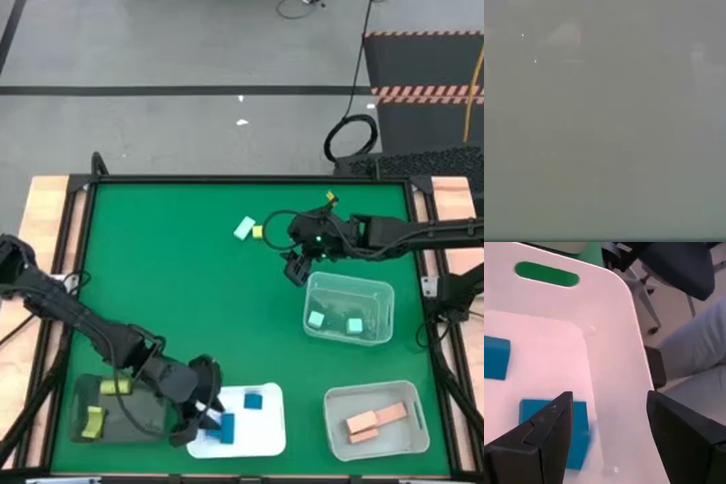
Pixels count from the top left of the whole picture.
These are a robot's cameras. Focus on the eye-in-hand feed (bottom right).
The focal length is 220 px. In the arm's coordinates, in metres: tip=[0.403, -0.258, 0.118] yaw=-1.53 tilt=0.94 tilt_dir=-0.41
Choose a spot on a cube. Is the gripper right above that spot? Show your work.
Cube: pixel (488, 357)
Spot straight below the gripper: (542, 431)
Gap right in the image ~ -0.055 m
Gap up in the image ~ 0.050 m
Image right, in the arm's axes = (cos(yaw), sin(yaw)) = (cos(-1.53), sin(-1.53)) = (0.041, -0.999)
Image up, in the arm's axes = (-sin(yaw), cos(yaw)) = (0.999, 0.041)
Move = gap right * image right + gap up * image up = -0.055 * (0.041, -0.999) + 0.050 * (0.999, 0.041) = (0.048, 0.057) m
Goal = tip + move = (0.403, -0.258) + (0.048, 0.057) = (0.451, -0.201) m
Distance to move = sqrt(0.048**2 + 0.057**2) = 0.075 m
Lined up (within 0.02 m)? 0.075 >= 0.02, so no
